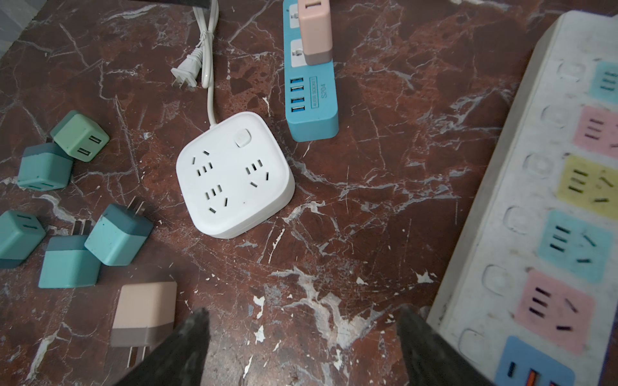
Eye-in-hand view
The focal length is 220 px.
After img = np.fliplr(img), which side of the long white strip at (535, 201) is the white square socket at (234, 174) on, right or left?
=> right
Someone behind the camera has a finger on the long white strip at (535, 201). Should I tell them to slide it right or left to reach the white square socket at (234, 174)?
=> left
